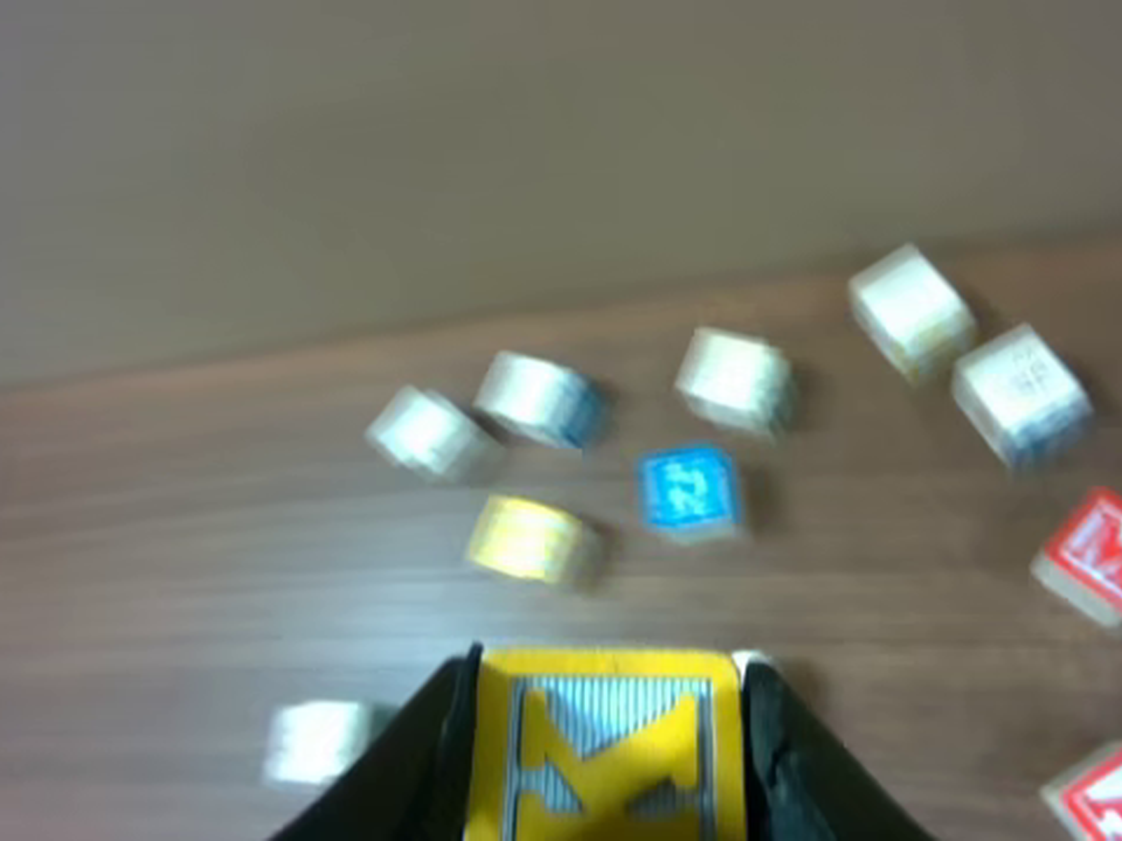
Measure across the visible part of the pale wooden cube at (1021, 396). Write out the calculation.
True span: about 5.0 cm
Opposite edges: (983, 346), (1060, 448)
Apparent span = sqrt((1060 - 983)^2 + (448 - 346)^2) = 128 px
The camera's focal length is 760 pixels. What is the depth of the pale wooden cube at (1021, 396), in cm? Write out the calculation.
Depth = focal length * true span / apparent span = 760 * 5.0 / 128 = 29.7 cm
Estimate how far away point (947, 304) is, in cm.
30.8
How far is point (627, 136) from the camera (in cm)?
29.4
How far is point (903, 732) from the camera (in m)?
0.280
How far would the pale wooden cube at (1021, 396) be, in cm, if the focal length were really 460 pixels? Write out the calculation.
Depth = focal length * true span / apparent span = 460 * 5.0 / 128 = 18.0 cm
